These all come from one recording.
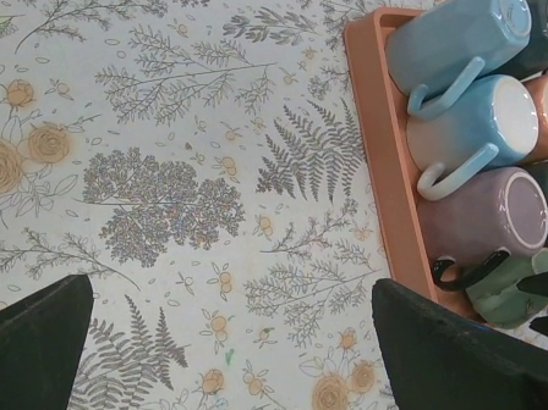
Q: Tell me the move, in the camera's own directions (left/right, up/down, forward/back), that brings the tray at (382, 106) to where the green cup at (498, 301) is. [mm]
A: 107 mm right; 186 mm down; 11 mm back
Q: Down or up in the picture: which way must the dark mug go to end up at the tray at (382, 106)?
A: Up
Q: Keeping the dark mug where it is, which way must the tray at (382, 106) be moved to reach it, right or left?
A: Right
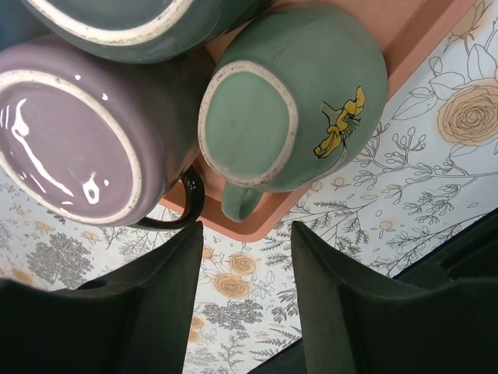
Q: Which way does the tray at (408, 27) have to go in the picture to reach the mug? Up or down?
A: Down
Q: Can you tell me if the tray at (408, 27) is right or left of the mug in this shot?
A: Right
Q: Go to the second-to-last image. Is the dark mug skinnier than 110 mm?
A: Yep
